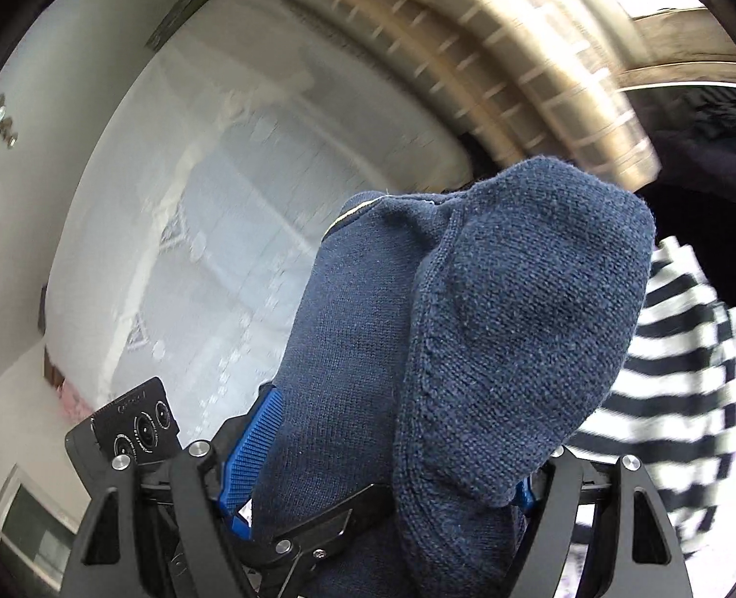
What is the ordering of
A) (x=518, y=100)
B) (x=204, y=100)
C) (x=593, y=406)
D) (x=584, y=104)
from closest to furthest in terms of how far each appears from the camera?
(x=593, y=406), (x=584, y=104), (x=518, y=100), (x=204, y=100)

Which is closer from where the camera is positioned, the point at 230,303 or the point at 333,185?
the point at 333,185

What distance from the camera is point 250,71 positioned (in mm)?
604

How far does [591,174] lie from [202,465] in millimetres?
402

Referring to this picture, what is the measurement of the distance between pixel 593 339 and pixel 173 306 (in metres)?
1.085

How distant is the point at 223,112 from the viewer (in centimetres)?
63.9

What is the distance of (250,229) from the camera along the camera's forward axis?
2.498 ft

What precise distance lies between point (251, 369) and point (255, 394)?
0.363ft

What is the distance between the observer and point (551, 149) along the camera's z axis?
311mm

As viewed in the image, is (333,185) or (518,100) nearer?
(518,100)

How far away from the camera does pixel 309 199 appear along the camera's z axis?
28.80 inches

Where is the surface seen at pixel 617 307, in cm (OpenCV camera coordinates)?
(6.9, 0.2, 6.1)

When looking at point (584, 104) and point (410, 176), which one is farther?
point (410, 176)

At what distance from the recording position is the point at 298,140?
681 millimetres

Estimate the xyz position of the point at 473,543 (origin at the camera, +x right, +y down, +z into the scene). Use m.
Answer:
(0.034, 0.080, 0.068)

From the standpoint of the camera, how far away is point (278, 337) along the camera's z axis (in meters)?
0.913

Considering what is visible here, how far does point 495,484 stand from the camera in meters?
0.065

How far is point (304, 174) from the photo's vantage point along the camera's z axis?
711 millimetres

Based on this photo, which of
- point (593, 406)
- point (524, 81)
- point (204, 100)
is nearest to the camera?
point (593, 406)

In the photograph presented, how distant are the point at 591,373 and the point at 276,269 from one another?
81.5 centimetres

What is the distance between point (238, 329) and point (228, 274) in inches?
7.55

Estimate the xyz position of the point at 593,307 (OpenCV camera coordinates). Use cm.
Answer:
(6.2, 0.2, 6.5)

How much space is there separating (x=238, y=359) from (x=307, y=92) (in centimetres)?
87.3
